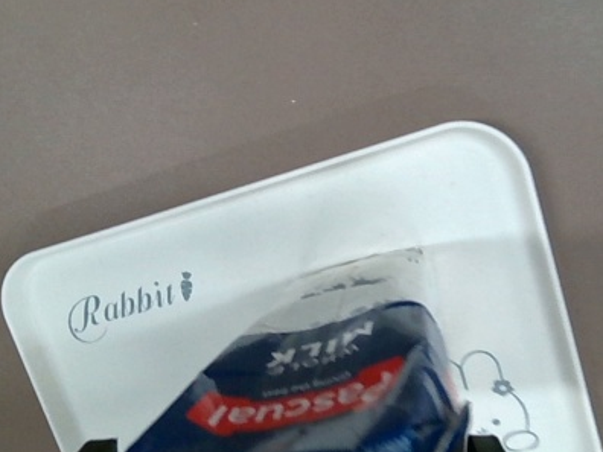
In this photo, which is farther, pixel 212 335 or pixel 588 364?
pixel 212 335

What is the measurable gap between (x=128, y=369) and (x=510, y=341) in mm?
216

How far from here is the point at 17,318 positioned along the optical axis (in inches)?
14.03

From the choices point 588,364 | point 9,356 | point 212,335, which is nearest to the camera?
point 588,364

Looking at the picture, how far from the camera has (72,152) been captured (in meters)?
0.334

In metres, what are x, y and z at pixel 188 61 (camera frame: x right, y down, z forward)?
(-0.059, -0.086, 0.311)

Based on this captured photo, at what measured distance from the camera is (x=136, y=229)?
1.088 feet

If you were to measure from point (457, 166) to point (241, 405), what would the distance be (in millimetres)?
180

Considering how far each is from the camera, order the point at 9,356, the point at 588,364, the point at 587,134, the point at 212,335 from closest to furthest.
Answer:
the point at 587,134 < the point at 588,364 < the point at 212,335 < the point at 9,356

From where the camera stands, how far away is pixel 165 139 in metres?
0.321

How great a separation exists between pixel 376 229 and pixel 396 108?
61 millimetres

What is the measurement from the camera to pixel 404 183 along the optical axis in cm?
29.2

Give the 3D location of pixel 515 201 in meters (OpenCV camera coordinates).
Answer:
(0.105, -0.012, 0.283)

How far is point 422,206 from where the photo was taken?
0.960ft

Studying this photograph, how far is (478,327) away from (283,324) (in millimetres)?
127

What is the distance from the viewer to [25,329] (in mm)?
357

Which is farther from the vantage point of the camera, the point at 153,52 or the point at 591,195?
the point at 153,52

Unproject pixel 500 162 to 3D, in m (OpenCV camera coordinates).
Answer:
(0.096, -0.031, 0.280)

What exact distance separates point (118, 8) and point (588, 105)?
0.242 meters

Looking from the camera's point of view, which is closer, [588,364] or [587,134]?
[587,134]

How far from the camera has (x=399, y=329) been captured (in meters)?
0.177

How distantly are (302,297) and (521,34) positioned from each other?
16.5 cm

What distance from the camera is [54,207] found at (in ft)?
1.127
